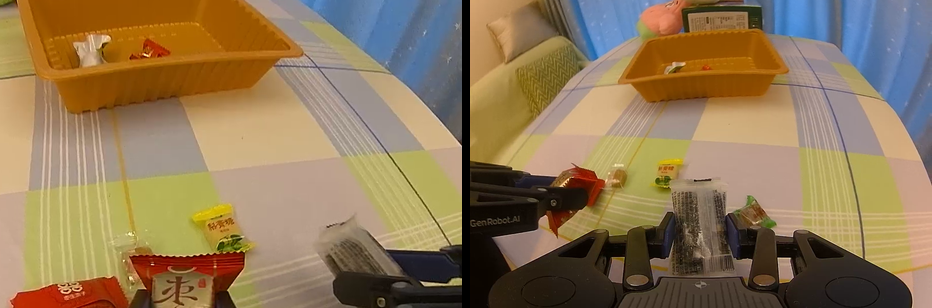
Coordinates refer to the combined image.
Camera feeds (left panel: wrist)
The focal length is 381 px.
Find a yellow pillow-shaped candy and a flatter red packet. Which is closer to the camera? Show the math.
Yellow pillow-shaped candy: at (223, 229), depth: about 26.8 cm
Flatter red packet: at (70, 300), depth: about 19.9 cm
Comparison: 19.9 < 26.8
Answer: flatter red packet
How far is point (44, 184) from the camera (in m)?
0.283
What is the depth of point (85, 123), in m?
0.338
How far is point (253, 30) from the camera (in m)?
0.416
